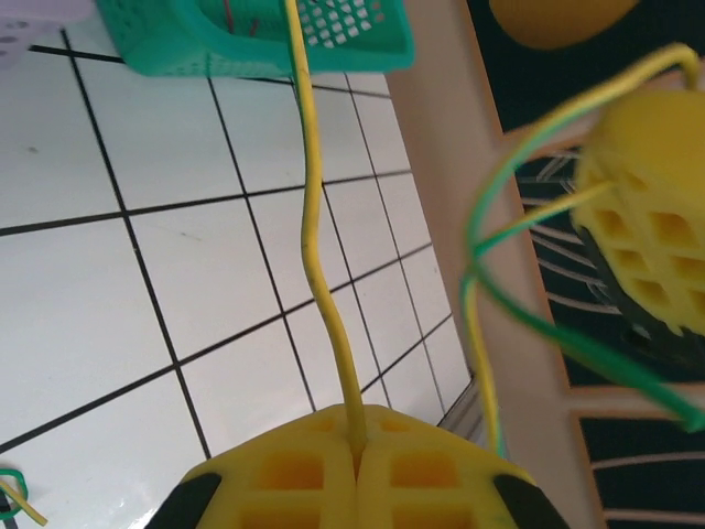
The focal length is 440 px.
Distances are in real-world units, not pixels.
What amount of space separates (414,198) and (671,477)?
0.478 meters

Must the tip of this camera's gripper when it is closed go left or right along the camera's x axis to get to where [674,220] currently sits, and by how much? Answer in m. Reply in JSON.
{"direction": "right", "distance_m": 0.075}

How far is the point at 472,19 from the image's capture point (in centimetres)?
55.0

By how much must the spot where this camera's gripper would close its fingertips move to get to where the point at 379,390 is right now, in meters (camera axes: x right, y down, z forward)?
(0.028, 0.090, 0.343)

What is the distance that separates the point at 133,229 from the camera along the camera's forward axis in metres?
0.271

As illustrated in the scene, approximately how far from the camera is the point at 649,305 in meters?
0.126

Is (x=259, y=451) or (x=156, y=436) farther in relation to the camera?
(x=156, y=436)

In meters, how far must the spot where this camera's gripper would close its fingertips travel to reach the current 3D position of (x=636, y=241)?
0.087

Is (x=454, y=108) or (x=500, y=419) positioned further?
(x=500, y=419)

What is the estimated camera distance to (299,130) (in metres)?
0.413

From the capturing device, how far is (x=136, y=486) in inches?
9.62

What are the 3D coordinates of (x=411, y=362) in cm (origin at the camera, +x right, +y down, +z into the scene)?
(6.9, 10.7, 49.3)

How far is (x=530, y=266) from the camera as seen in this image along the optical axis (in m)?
0.580

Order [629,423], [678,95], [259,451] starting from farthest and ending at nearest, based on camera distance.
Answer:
[629,423], [678,95], [259,451]

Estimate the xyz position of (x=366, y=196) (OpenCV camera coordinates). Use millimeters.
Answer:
(18, -78, 483)

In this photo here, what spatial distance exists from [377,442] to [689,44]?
0.566 metres

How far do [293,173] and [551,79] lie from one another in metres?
0.347

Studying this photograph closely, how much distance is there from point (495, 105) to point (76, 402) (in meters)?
0.545

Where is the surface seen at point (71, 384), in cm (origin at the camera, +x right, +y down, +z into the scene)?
(-14.8, 6.2, 22.9)

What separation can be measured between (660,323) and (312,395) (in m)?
0.283

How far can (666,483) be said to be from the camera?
0.547 metres

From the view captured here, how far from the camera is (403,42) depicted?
0.389m

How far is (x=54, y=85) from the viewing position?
0.249 m

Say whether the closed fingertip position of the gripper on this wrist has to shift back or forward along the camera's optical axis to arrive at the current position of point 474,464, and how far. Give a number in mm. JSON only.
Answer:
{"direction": "back", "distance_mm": 27}

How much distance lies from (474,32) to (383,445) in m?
0.601

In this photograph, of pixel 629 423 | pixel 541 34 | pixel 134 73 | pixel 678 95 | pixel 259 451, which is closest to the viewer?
pixel 259 451
